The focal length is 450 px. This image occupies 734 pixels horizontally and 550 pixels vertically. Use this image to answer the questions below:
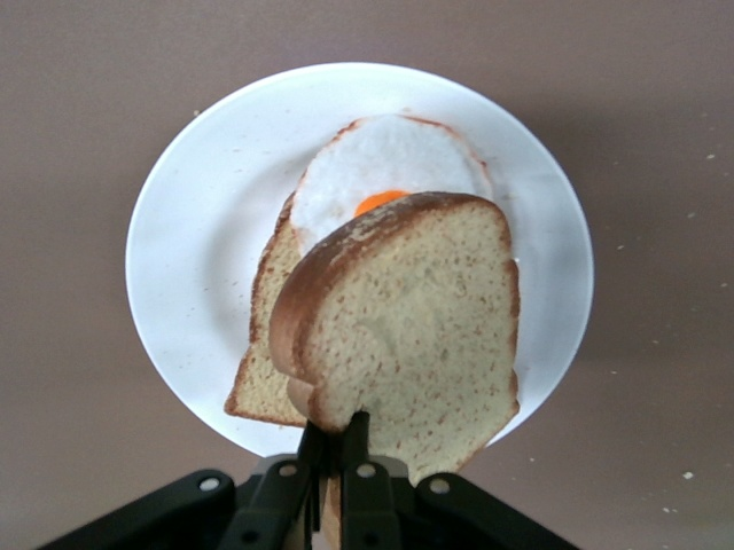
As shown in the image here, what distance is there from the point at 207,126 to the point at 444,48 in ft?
0.359

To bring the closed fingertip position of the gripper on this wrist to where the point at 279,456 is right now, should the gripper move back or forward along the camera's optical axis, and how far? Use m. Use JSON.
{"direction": "back", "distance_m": 0.038}

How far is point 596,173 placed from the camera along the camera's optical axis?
220 mm

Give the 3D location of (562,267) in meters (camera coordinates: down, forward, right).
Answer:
(-0.004, 0.208, 0.091)

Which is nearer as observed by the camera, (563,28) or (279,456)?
(279,456)

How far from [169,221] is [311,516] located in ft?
0.463

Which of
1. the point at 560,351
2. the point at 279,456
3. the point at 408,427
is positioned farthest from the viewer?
the point at 560,351

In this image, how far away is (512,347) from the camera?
0.591 feet

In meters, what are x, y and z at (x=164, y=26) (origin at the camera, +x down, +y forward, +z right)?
(-0.112, 0.196, -0.091)

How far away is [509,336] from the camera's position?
17.7cm

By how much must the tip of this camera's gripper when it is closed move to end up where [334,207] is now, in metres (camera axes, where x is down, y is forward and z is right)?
(-0.089, 0.027, -0.004)

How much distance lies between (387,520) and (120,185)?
213 mm

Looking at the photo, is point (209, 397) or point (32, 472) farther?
point (32, 472)

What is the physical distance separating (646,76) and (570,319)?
117mm

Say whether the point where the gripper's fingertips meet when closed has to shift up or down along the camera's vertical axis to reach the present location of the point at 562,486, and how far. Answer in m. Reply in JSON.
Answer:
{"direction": "down", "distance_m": 0.090}

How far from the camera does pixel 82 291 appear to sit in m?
0.254

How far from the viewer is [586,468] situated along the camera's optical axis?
306 mm

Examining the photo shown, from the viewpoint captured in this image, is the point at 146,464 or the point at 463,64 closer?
the point at 463,64

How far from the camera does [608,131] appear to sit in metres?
0.211

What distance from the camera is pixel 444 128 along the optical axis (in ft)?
0.598

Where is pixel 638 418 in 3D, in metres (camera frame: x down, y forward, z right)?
(0.092, 0.286, 0.175)

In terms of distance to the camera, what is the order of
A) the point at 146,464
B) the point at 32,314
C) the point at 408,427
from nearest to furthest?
1. the point at 408,427
2. the point at 32,314
3. the point at 146,464

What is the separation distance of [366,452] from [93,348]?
0.220 m

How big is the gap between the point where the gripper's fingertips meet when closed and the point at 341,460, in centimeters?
3.7

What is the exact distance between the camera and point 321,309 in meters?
0.128

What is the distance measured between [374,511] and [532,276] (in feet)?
0.503

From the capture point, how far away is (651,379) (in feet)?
0.895
